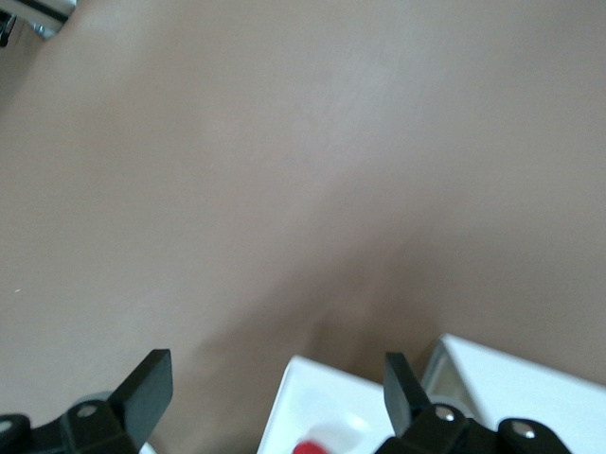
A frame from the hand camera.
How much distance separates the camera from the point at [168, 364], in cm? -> approximately 14.5 cm
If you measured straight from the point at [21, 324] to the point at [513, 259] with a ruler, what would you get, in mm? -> approximately 638 mm
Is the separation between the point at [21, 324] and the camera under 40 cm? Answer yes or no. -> no
